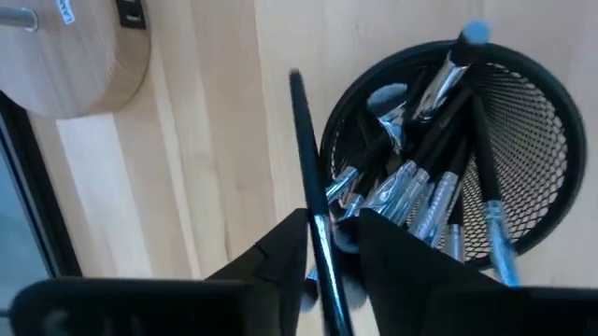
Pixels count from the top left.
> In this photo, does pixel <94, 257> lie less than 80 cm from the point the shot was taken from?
yes
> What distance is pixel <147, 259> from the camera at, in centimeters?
Close to 29.6 cm.
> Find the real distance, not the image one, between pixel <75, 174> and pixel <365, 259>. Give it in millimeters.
Best guess: 306 mm.
